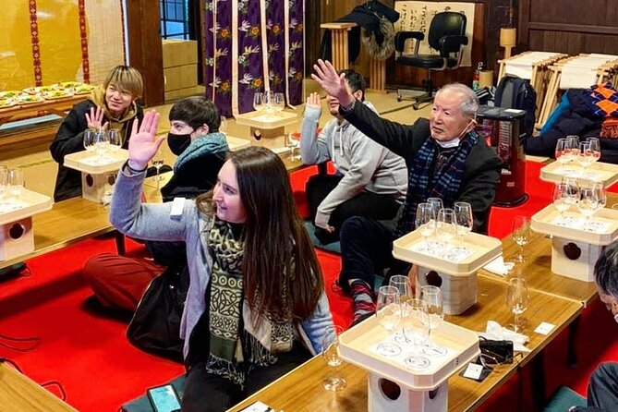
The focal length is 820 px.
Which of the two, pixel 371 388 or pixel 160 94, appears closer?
pixel 371 388

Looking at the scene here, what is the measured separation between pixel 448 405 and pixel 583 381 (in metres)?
1.32

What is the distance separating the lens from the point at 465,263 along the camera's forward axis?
8.87 ft

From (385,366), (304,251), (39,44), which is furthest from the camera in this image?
(39,44)

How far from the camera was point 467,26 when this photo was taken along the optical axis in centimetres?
918

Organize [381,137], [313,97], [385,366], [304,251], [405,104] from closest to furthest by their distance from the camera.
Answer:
[385,366]
[304,251]
[381,137]
[313,97]
[405,104]

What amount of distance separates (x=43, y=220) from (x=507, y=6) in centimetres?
642

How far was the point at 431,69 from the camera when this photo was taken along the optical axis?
30.0 feet

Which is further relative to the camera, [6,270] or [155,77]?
[155,77]

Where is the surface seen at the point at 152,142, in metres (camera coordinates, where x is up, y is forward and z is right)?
(0.19, 2.40, -0.46)

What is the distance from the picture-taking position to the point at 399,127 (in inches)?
148

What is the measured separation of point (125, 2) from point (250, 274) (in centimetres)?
624

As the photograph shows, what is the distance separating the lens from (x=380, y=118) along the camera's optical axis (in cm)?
378

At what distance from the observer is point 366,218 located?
379 centimetres

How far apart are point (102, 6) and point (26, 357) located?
5126 mm

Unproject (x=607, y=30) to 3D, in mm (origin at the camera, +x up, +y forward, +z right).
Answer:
(1770, 8289, 3018)

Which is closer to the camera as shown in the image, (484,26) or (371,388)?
(371,388)

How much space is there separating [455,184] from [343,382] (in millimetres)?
1438

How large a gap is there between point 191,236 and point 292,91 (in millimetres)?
6522

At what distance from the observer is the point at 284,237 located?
2.44m

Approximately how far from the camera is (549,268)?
10.5 feet

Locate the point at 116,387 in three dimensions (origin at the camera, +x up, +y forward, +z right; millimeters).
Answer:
(-714, 3223, -755)

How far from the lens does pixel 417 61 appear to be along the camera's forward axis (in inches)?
350
